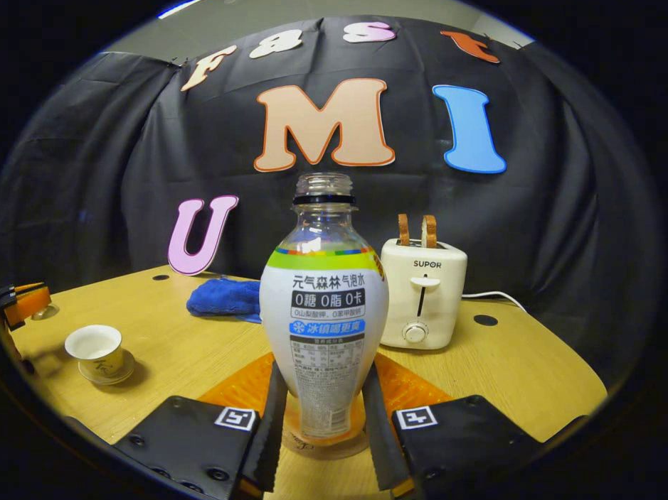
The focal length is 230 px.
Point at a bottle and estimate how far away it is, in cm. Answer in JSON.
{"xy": [324, 292], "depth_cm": 7.9}
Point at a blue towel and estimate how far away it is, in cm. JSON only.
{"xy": [227, 296], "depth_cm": 38.1}
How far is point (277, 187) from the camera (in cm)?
61.5
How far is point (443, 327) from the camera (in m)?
0.282
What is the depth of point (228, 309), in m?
0.377
